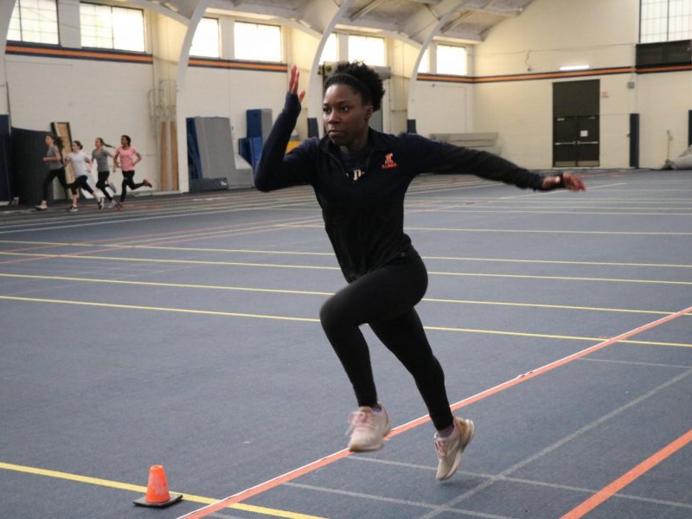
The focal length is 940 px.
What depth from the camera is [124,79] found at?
2883cm

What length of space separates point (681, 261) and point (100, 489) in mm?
8808

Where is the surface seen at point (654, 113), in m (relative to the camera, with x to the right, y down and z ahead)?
(12.86, -6.08, 39.04)

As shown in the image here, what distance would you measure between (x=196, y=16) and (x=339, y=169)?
25.4m

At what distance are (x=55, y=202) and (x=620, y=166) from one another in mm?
24154

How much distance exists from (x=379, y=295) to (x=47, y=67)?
24.7m

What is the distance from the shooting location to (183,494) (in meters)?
4.09

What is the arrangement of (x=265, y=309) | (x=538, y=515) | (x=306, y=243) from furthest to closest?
(x=306, y=243), (x=265, y=309), (x=538, y=515)

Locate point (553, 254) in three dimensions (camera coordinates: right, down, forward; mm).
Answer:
(2722, -63, 12320)

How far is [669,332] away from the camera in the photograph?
723 centimetres

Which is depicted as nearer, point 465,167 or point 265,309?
point 465,167

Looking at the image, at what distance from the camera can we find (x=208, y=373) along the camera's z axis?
639 centimetres

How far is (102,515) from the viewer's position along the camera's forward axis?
152 inches

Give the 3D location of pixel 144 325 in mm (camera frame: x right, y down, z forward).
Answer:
(-1756, 575, 8193)

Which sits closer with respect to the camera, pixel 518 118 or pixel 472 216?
pixel 472 216

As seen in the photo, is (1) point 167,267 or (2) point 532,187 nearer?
(2) point 532,187

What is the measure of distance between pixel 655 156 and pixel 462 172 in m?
37.8

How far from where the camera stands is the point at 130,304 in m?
9.28

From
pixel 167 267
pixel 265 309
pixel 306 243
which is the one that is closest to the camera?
pixel 265 309

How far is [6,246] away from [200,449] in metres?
11.5

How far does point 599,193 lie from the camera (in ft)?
80.0

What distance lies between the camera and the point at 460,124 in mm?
43252

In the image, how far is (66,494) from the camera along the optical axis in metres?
4.12
